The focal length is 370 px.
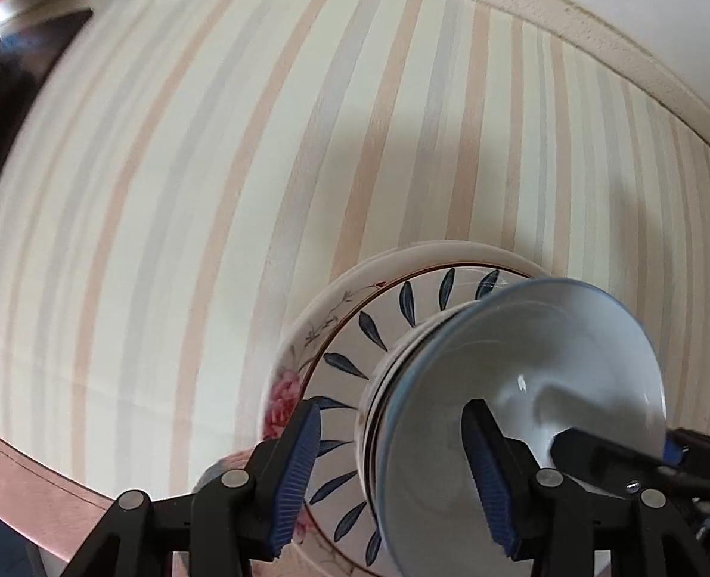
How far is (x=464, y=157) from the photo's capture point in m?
0.234

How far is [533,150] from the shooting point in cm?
24.4

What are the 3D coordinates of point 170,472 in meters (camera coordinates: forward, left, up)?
(0.179, 0.113, -0.107)

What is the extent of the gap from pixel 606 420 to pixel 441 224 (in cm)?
15.0

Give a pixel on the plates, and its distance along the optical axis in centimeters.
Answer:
(339, 348), 15.6 centimeters

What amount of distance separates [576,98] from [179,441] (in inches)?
16.37

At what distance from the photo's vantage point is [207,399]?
18.9 centimetres

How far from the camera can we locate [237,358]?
0.195 meters

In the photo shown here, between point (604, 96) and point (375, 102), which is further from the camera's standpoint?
point (604, 96)

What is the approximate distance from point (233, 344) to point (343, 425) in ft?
0.265

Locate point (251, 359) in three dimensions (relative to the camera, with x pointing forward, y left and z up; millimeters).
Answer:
(196, 58, -38)

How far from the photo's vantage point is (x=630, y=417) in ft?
0.347

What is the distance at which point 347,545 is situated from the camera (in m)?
0.147

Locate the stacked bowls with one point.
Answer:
[446,443]

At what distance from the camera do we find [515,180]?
0.777 ft

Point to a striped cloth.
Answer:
[279,157]

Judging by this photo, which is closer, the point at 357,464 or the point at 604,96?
the point at 357,464

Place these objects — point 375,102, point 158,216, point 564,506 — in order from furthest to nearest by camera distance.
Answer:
1. point 375,102
2. point 158,216
3. point 564,506

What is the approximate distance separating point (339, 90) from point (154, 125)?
5.16 inches

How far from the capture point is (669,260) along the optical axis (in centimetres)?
25.3
